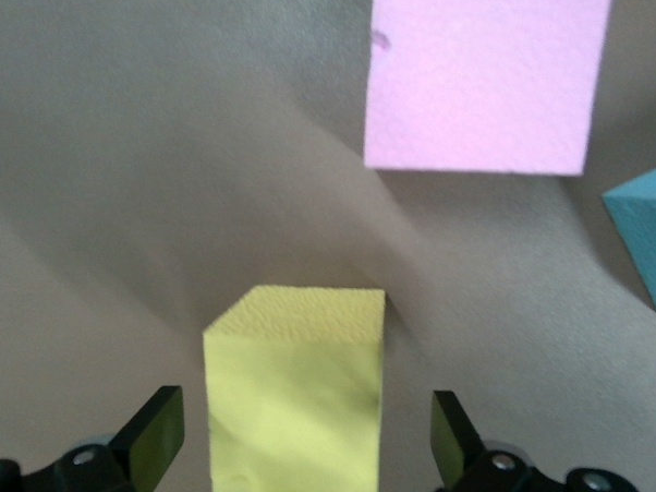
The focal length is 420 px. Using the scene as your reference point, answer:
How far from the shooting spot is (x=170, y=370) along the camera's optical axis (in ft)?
0.695

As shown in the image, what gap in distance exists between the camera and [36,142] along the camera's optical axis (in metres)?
0.202

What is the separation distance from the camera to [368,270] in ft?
0.616

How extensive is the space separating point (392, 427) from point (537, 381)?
6.9 cm

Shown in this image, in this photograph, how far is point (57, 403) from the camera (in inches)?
8.89

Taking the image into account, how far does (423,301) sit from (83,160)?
6.72 inches

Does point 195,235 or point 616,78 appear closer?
point 616,78

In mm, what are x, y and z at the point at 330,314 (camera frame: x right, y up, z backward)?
(1, -26, -158)

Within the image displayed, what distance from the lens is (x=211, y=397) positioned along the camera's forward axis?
0.465ft

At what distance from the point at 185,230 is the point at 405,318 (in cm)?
10.9

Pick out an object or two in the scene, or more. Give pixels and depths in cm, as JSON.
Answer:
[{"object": "light blue block", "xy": [653, 248], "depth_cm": 15.1}, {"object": "pink block", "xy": [480, 73], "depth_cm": 11.2}]

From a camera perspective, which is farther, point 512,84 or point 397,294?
point 397,294

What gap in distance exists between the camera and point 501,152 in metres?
0.114

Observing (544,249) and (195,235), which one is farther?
(195,235)

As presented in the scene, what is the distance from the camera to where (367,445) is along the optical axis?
0.137 metres

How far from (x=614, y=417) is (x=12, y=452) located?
31.1cm

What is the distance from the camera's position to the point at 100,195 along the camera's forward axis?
7.92 inches

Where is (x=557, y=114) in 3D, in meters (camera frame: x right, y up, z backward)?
(0.061, 0.035, -0.111)
